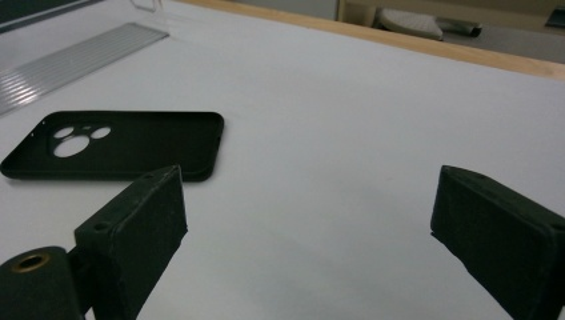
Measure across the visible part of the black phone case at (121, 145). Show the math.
Actual span ≈ 17.2 cm
Opposite edges: (19, 144), (218, 146)
Span in pixels = √((218 − 19)² + (146 − 144)²) = 199 px
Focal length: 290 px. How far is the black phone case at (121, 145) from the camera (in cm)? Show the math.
Distance from the camera = focal length × actual span ÷ span in pixels = 290 × 17.2 ÷ 199 = 25.1 cm
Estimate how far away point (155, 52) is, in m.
0.384
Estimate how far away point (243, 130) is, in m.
0.264
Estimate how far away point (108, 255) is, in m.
0.061
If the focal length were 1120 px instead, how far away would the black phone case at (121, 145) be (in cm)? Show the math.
Distance from the camera = focal length × actual span ÷ span in pixels = 1120 × 17.2 ÷ 199 = 96.8 cm
